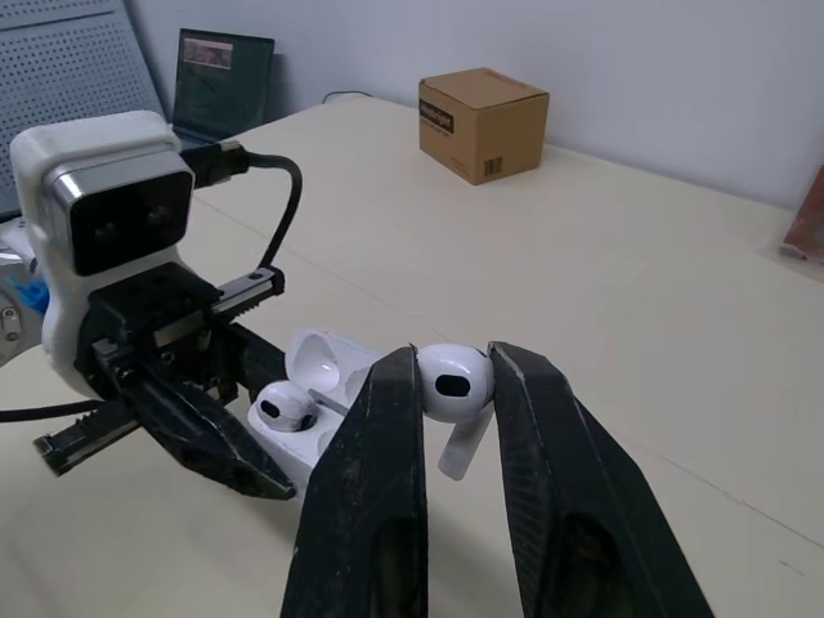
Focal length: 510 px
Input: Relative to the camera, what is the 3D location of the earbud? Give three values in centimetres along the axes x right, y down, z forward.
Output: (-3.5, 2.7, 13.9)
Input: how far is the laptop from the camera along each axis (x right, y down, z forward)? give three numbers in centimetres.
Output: (-41.2, -52.3, 108.2)
